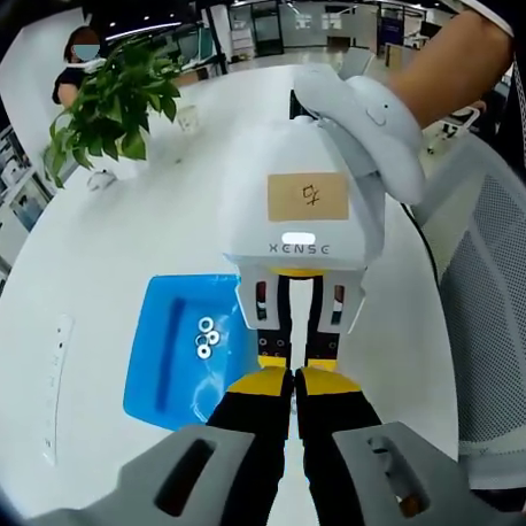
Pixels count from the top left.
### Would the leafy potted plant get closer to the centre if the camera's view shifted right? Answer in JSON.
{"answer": "no"}

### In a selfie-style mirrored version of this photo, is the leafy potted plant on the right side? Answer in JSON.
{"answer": "yes"}

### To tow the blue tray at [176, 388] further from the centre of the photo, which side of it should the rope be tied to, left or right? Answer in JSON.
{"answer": "left"}

